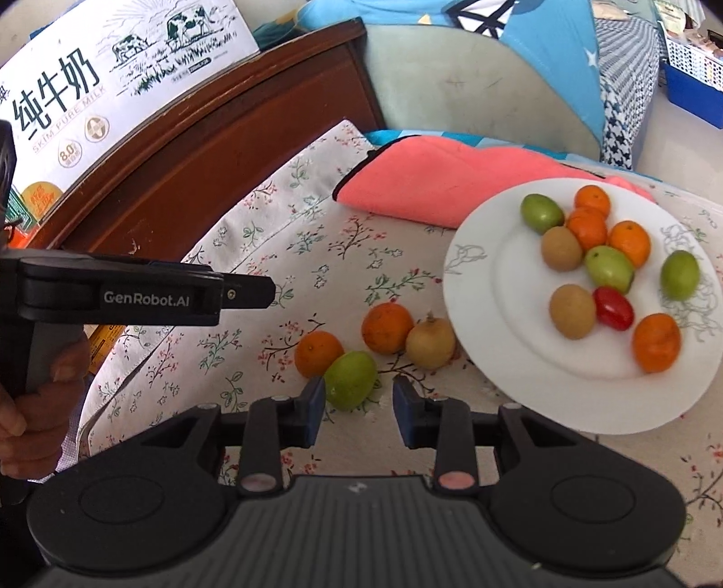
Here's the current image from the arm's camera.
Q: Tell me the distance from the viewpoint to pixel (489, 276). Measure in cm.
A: 20.5 cm, roughly.
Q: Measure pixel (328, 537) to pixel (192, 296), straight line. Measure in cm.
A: Best guess: 11.3 cm.
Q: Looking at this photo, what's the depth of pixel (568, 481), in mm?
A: Its depth is about 49 mm.
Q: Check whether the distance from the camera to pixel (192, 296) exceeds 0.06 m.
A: yes
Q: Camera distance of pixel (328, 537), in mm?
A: Pixel (328, 537) sits about 43 mm away.
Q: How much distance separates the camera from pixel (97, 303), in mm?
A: Maybe 91 mm.
